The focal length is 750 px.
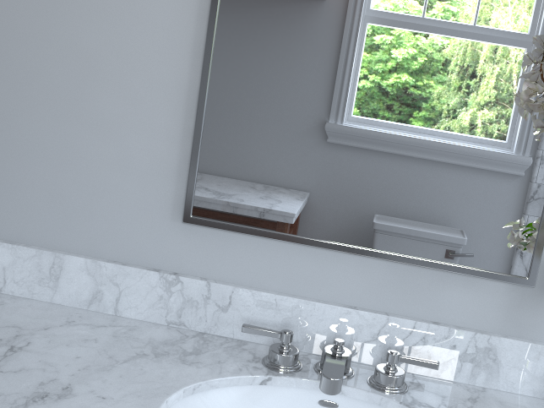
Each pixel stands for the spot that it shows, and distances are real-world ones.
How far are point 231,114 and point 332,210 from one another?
27cm

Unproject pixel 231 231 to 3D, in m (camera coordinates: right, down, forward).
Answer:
(-0.08, 0.05, 1.48)

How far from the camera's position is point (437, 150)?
139 cm

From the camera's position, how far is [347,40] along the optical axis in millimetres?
1376

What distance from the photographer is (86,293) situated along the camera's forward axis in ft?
5.12

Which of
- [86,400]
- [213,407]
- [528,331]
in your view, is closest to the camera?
[86,400]

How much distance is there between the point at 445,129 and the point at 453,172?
3.2 inches

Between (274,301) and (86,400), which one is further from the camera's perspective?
(274,301)

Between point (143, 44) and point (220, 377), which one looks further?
point (143, 44)

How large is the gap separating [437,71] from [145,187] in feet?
2.02

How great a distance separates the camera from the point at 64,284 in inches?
61.7

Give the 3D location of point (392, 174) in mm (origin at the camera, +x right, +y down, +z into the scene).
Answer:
(228, -56, 1409)

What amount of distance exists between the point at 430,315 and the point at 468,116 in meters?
0.40

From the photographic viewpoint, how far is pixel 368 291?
1.48 m

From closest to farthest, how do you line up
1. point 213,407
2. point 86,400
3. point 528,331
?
1. point 86,400
2. point 213,407
3. point 528,331

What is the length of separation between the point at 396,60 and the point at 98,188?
65 centimetres

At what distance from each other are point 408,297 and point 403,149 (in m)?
0.30

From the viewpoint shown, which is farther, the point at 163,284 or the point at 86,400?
the point at 163,284

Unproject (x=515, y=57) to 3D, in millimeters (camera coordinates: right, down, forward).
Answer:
(441, -265, 1332)

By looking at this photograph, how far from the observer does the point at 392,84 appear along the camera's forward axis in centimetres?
138

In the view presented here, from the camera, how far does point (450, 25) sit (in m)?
1.34

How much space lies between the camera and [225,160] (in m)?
1.45

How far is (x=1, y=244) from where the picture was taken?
157 cm
